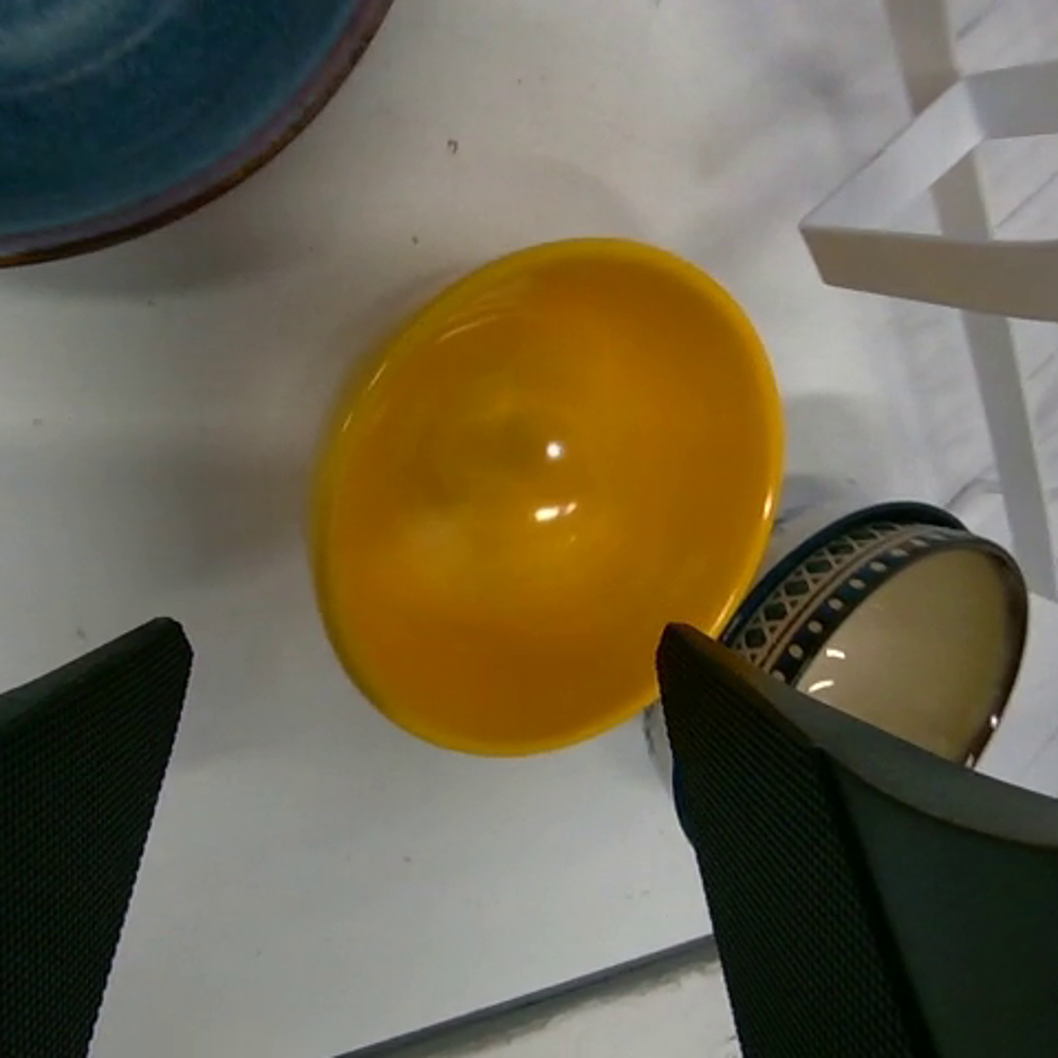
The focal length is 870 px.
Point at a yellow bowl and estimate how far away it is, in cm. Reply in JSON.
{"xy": [547, 483], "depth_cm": 22.0}
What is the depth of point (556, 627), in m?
0.220
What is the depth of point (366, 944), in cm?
27.4
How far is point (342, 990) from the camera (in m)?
0.276
